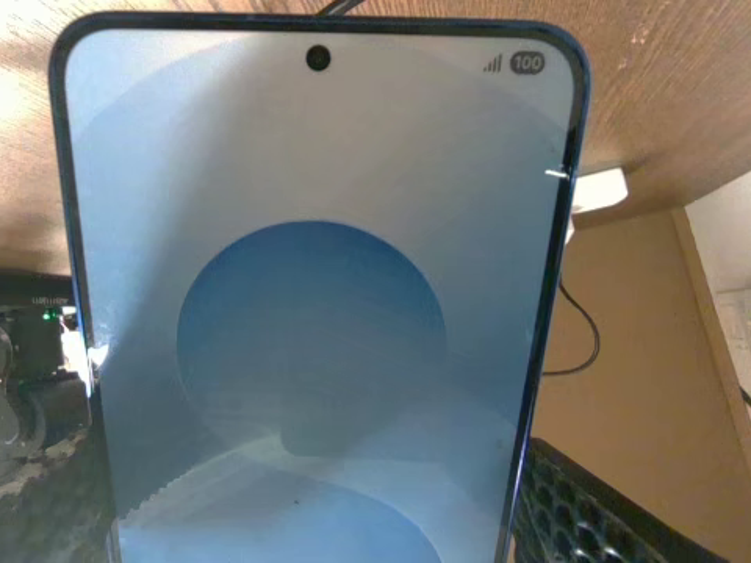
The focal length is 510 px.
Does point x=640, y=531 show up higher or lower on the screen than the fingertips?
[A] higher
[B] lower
[B]

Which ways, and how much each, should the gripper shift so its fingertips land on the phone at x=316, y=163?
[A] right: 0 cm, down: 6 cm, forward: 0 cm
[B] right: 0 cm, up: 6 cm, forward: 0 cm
[B]

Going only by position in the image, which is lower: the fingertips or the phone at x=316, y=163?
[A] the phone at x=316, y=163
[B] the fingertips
[B]

